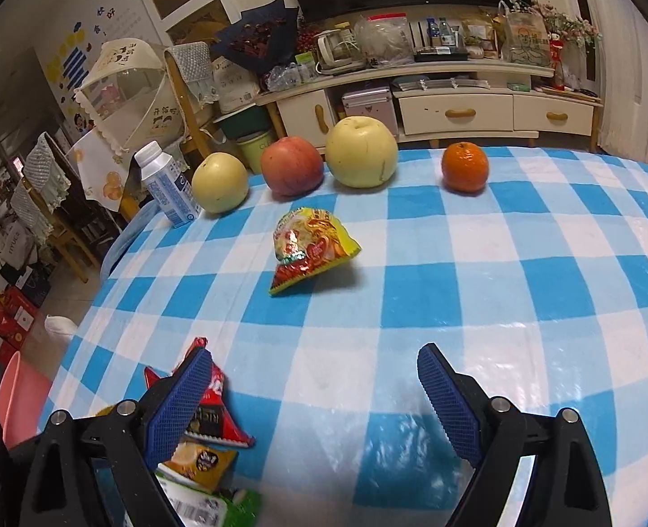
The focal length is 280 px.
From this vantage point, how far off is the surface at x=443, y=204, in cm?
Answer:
24.8
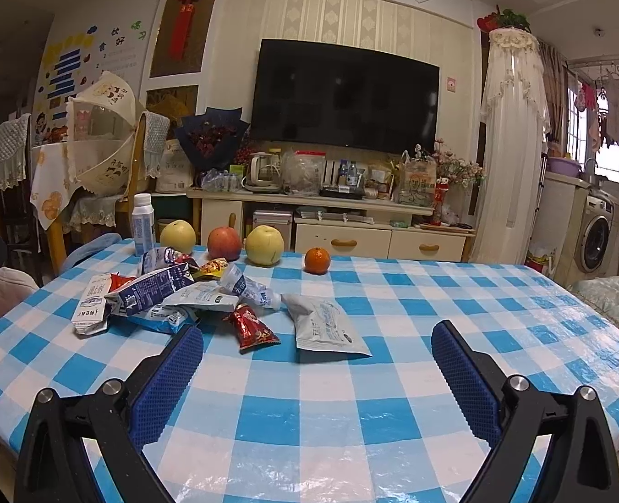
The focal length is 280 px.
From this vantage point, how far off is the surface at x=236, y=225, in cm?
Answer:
157.6
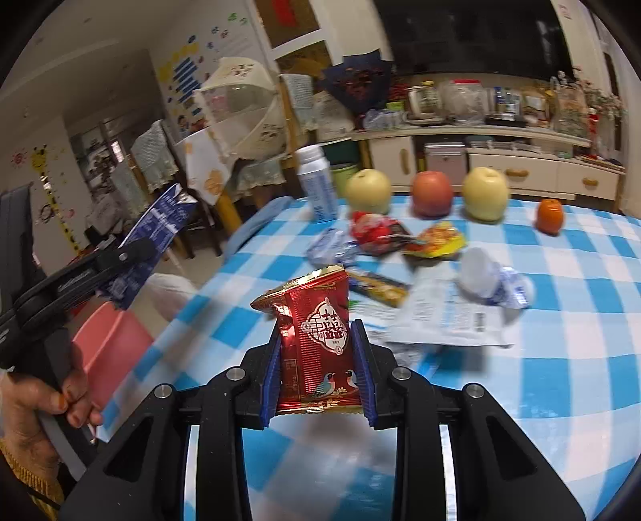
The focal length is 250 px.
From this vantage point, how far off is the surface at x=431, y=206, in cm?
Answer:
34.0
